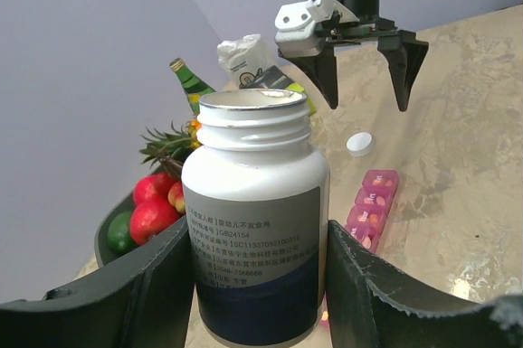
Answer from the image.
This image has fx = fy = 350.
Q: Edge to edge, how wide is the white bottle cap seen at 360,143, in centimetres? Number only.
A: 3.8
Q: What's the depth to the white bottle cap seen at 360,143, in centimetres? Number only.
A: 51.4
